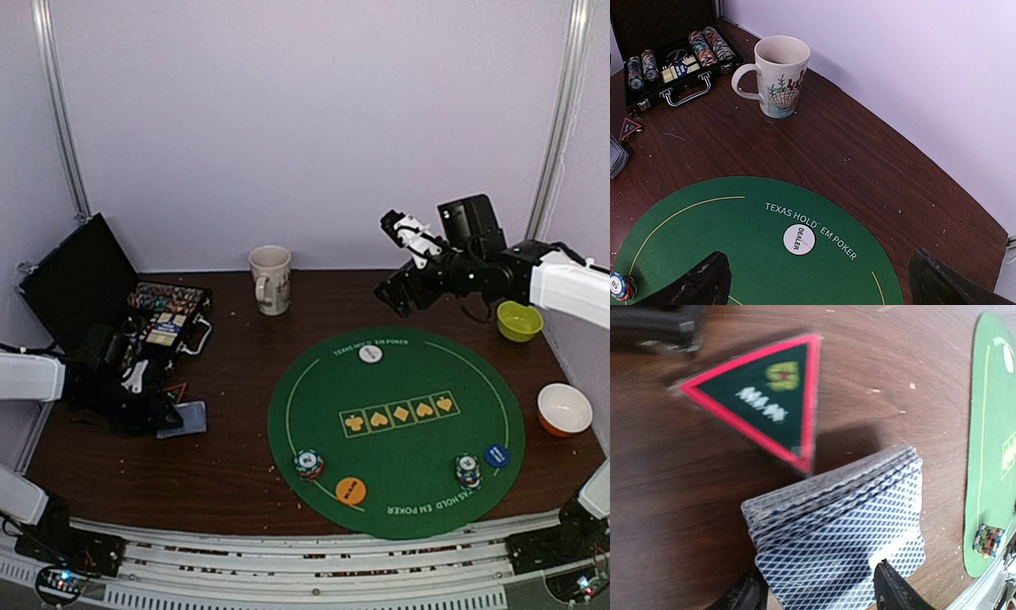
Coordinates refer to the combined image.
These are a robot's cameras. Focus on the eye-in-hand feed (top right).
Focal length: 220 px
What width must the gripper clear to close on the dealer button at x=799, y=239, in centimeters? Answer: 4.8 cm
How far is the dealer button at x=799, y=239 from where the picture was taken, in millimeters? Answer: 304 mm
